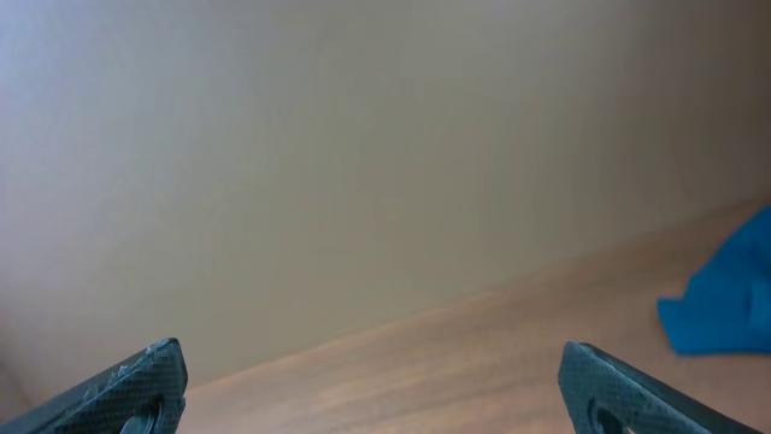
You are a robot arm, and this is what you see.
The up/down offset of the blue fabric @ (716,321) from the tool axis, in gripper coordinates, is 173 mm down.
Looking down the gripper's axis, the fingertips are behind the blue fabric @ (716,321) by 225 mm.
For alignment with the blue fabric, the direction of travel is right.
